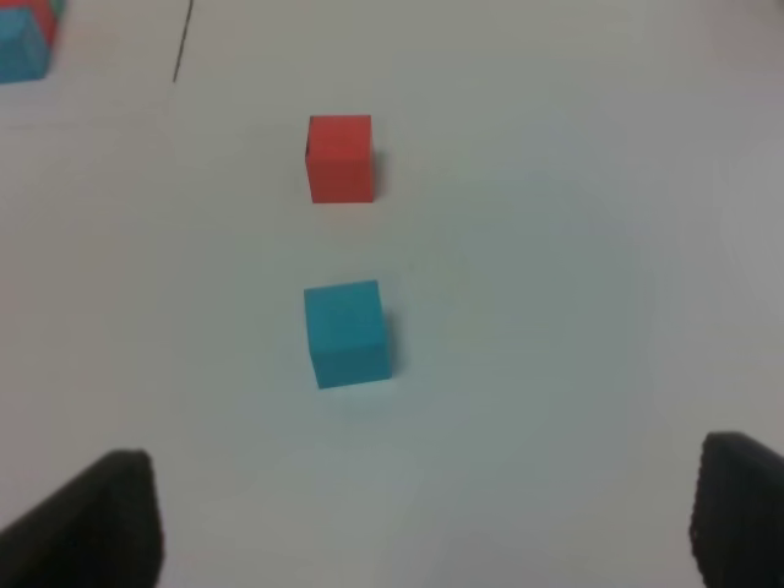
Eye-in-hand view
Question: Suppose the picture is drawn on a screen starting at its top row. Which shows up first, the red block at (338, 156) or the blue block at (344, 315)?
Answer: The red block

Question: Reading the picture upward from its lower edge, which comes last, the red block at (338, 156) or the blue block at (344, 315)?
Answer: The red block

